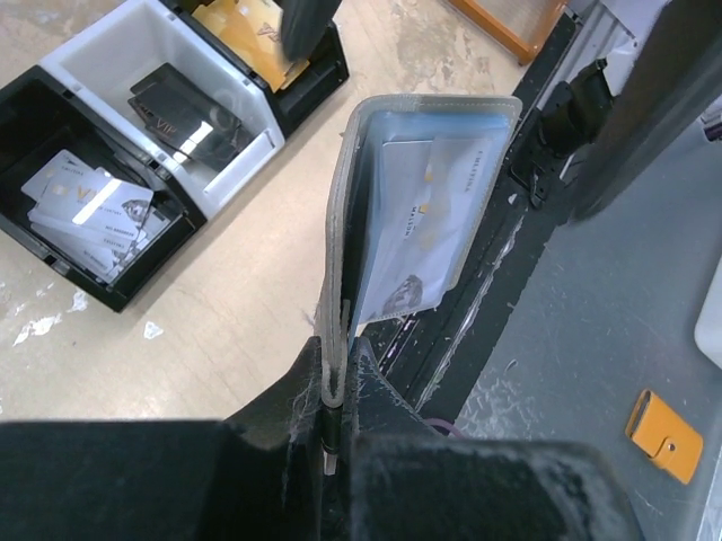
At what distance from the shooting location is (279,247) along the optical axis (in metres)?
0.482

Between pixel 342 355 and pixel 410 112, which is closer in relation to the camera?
pixel 342 355

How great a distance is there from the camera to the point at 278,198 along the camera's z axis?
492 millimetres

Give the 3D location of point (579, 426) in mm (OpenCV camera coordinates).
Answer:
(274, 196, 560)

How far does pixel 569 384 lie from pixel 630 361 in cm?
11.5

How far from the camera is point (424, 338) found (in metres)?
0.517

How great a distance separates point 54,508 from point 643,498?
722 millimetres

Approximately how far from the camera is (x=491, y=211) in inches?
22.89

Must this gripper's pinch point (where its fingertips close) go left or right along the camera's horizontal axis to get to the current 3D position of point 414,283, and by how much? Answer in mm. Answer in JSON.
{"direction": "right", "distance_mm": 30}

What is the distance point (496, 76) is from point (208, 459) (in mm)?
703

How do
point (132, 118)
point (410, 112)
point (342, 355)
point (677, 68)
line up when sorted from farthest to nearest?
point (132, 118)
point (410, 112)
point (342, 355)
point (677, 68)

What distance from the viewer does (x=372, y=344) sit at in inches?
19.69

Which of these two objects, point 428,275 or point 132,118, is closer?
point 428,275

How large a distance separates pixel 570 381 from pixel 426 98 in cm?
51.9

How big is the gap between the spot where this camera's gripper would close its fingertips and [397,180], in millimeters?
62

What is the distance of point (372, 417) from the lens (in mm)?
84

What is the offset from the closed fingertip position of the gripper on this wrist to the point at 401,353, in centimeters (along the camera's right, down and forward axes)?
(4.8, 6.6, 35.6)

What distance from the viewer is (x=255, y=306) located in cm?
46.3

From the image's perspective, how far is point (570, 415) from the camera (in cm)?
55.9

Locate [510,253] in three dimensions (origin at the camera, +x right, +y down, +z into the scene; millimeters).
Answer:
(189, -28, 575)

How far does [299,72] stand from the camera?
1.678 ft

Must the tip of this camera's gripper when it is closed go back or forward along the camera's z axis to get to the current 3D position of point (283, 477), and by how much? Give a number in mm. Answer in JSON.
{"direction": "back", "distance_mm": 103}

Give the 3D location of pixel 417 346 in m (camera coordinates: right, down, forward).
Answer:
(0.060, 0.084, 0.512)

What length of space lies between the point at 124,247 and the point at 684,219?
80.1 centimetres

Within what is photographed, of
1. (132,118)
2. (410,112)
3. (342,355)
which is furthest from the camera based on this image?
(132,118)

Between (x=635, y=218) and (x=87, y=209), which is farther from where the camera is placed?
(x=635, y=218)

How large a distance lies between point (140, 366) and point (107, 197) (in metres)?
0.165
